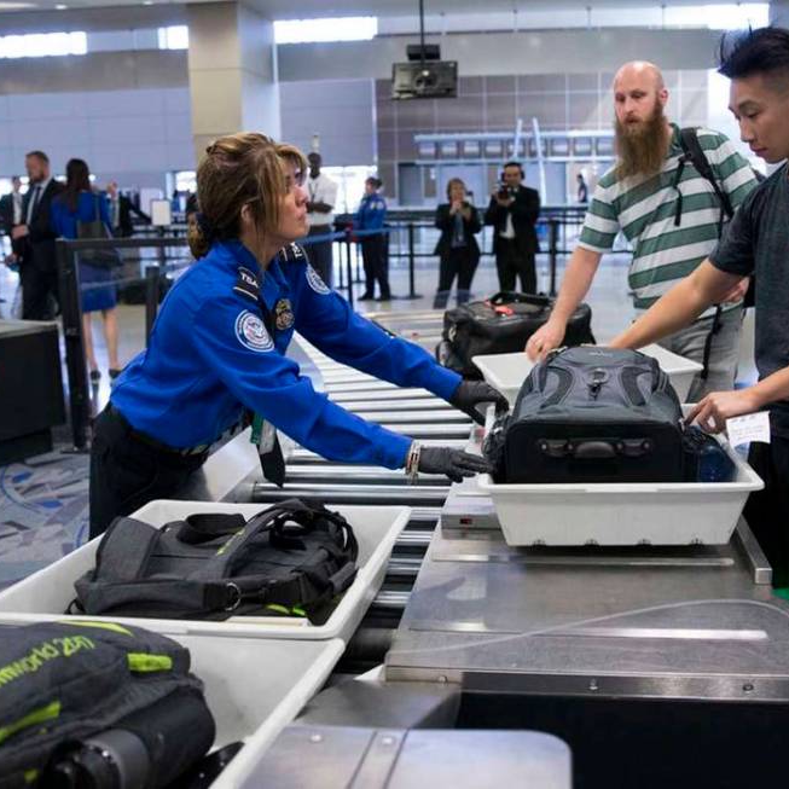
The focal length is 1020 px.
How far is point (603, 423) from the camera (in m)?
1.536
